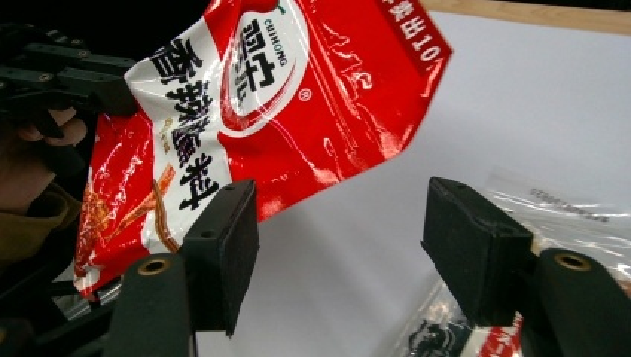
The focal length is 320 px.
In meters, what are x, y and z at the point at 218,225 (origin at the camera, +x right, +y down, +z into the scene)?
(-0.022, 0.010, 0.073)

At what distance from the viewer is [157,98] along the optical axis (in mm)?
182

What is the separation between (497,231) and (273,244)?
0.721 ft

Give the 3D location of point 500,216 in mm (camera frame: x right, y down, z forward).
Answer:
(44, 9, 76)

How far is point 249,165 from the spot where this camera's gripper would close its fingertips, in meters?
0.06

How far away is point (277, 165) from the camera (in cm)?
14.2

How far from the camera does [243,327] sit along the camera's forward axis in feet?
0.76

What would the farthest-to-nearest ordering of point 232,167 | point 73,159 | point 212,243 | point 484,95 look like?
point 484,95
point 73,159
point 232,167
point 212,243

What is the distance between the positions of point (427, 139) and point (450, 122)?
28 millimetres

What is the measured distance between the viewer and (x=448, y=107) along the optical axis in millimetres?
312

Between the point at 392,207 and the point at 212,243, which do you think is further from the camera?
the point at 392,207

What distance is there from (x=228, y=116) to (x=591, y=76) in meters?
0.31

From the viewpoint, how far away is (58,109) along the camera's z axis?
0.653 feet

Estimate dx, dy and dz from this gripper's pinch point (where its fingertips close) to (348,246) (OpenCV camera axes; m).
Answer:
(0.017, 0.042, 0.134)

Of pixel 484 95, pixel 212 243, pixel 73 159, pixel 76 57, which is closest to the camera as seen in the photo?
pixel 212 243

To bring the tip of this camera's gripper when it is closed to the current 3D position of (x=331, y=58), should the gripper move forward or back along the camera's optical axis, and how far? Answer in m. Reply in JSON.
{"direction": "forward", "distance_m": 0.027}

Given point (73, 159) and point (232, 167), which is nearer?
point (232, 167)

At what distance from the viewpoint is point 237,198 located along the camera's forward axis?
86 millimetres

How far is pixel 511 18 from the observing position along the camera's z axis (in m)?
0.39

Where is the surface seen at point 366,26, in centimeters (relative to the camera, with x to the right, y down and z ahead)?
(2.2, -6.5, 13.5)

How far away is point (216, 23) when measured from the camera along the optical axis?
173mm

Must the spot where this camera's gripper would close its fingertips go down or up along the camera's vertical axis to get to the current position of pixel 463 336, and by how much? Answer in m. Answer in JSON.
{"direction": "down", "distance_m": 0.071}

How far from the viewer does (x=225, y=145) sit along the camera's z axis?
0.16 m

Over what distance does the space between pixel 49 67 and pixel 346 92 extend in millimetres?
210

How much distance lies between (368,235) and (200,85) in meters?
0.16

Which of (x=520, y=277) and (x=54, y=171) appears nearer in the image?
(x=520, y=277)

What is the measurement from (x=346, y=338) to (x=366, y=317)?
0.72 inches
